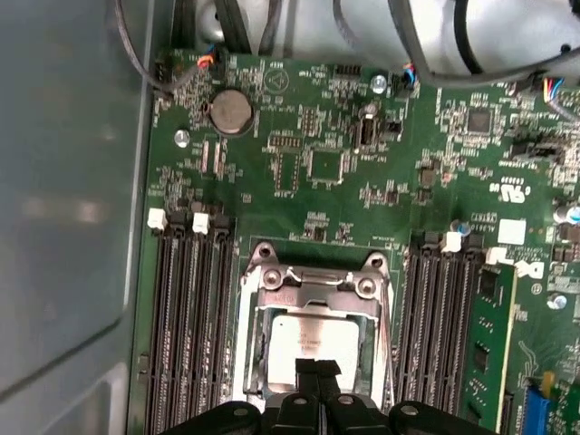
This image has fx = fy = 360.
the chip at (478, 117) grasp width	0.011 meters
